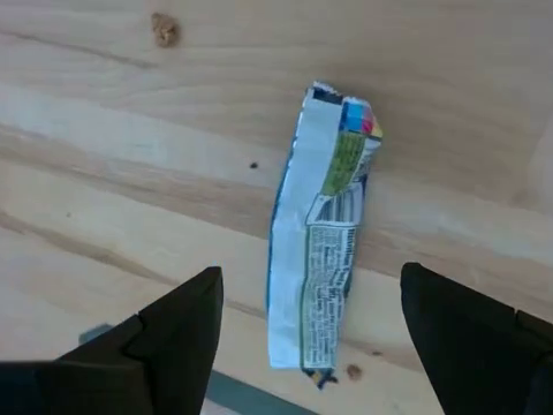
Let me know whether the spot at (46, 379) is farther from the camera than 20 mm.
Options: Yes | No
Yes

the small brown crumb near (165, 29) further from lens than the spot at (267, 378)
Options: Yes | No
No

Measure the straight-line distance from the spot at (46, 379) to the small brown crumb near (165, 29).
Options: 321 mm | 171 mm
171 mm

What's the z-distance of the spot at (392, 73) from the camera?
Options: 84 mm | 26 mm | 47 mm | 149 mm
149 mm

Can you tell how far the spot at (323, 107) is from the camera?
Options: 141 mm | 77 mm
141 mm

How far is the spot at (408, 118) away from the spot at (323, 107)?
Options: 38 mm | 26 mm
38 mm

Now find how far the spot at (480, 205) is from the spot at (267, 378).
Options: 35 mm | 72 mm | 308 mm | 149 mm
149 mm

